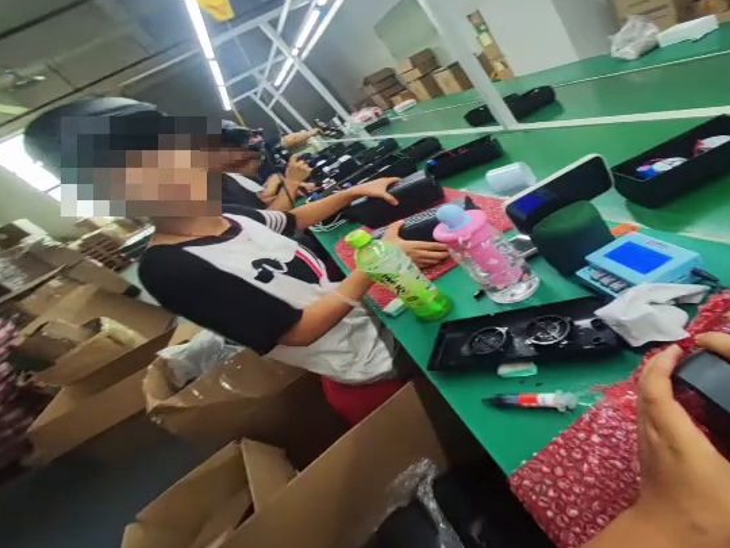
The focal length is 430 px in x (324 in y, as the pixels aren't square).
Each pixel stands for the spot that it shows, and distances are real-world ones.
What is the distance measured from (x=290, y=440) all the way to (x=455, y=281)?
0.972 m

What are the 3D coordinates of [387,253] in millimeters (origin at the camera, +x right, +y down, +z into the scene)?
(34, -38, 584)

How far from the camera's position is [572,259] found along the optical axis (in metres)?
0.515

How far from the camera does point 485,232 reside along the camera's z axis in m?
0.512

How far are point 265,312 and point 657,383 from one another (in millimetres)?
603

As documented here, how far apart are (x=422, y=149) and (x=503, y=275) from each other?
51.18 inches

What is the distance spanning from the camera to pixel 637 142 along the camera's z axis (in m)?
1.008

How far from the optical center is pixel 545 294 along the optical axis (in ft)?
1.815

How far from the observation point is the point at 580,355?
430 millimetres

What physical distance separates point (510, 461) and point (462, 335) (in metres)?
0.201

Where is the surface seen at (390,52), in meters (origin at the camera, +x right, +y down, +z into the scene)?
(0.430, -4.888, 6.722)

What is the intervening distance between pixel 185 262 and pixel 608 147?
42.84 inches

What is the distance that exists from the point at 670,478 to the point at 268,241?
0.771 m

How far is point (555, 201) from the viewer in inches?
23.25

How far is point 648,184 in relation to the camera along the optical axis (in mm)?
577

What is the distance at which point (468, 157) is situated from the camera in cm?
123.5

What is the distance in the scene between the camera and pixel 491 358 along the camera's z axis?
507 millimetres

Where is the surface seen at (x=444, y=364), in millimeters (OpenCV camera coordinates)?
(103, 148, 539)
